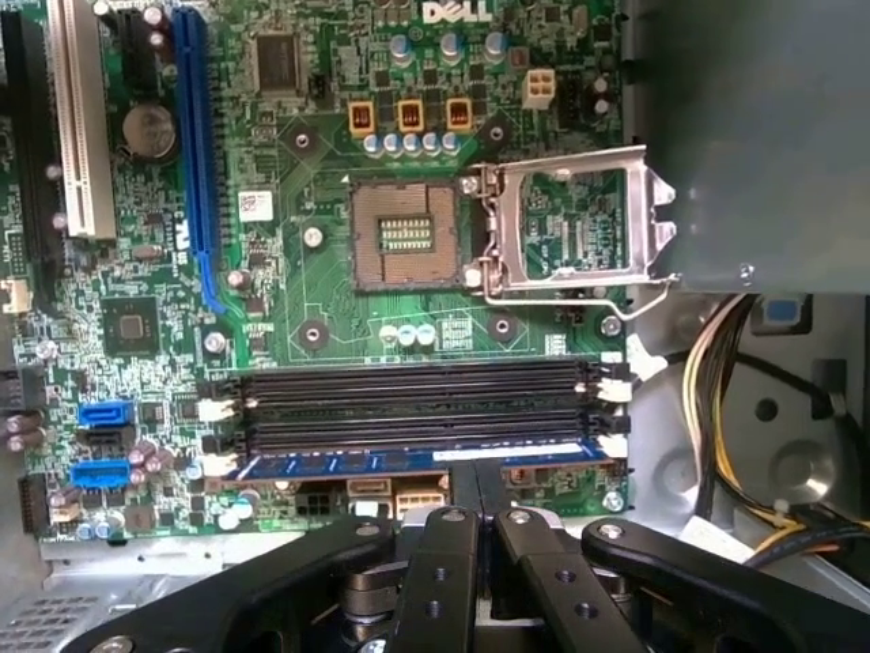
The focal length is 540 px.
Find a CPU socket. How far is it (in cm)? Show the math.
Pixel: (404, 234)
Opposite edges: (402, 182), (407, 288)
Span in pixels = sqrt((407 - 402)^2 + (288 - 182)^2) = 106 px
True span ≈ 4.1 cm
Distance = focal length * true span / span in pixels = 540 * 4.1 / 106 = 20.9 cm
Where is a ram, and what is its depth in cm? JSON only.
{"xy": [341, 461], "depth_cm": 19.8}
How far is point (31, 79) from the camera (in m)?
0.196
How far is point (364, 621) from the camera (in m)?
0.105
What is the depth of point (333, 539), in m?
0.106
